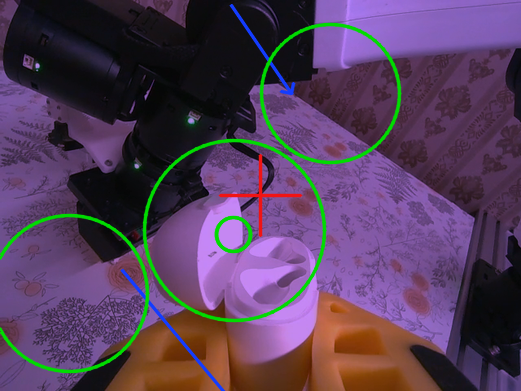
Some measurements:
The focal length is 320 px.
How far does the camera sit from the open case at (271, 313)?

Approximately 0.062 m

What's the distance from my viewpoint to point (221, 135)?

Approximately 0.216 m

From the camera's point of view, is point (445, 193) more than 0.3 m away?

Yes

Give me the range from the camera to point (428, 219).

Approximately 0.590 m

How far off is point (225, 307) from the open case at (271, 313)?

Approximately 0.010 m

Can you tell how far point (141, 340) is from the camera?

Approximately 0.065 m

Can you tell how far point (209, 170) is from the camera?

Approximately 0.468 m

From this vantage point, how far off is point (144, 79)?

Approximately 0.192 m

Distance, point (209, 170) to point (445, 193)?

Approximately 0.574 m

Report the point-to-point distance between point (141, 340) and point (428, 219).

Approximately 0.623 m

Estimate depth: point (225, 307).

Approximately 0.066 m

